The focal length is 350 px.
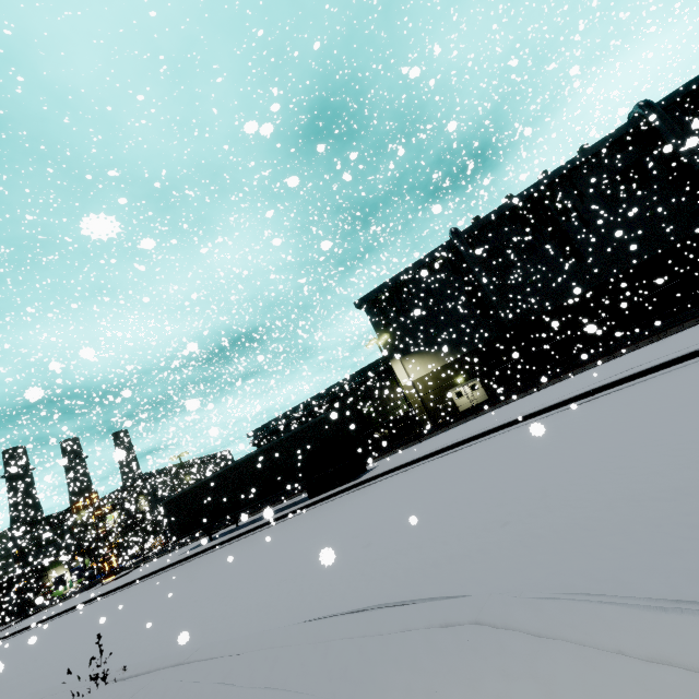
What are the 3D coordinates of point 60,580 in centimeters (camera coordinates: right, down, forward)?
(-4657, 3724, 5634)

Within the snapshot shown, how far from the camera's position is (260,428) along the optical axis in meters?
56.7

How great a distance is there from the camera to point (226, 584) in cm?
924

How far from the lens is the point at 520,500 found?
5.29 m

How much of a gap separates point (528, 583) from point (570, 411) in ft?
28.7

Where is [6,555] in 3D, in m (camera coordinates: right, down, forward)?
(-64.13, 38.44, 65.25)

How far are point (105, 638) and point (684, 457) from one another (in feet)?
45.9

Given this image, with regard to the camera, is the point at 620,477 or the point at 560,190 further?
the point at 560,190

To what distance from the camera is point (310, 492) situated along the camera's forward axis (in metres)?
18.6

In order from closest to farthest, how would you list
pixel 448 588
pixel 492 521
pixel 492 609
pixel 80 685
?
pixel 492 609 < pixel 448 588 < pixel 492 521 < pixel 80 685

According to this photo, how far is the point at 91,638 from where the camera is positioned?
10773 mm

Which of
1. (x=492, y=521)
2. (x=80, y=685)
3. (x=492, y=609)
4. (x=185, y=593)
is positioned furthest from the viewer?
(x=185, y=593)

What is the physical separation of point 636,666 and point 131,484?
8894 cm

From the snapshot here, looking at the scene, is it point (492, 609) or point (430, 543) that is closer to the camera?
point (492, 609)

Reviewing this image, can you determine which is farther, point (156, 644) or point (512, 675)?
point (156, 644)

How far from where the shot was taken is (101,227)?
1.71m

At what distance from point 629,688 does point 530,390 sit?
871 inches

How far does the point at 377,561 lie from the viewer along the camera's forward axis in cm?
560

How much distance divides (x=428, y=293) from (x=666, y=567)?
35.5 metres

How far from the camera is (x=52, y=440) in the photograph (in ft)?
27.8

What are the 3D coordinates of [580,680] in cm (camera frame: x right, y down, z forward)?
(116, 167, 176)

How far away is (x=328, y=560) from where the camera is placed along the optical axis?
3.92 meters

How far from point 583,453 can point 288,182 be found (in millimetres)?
6389
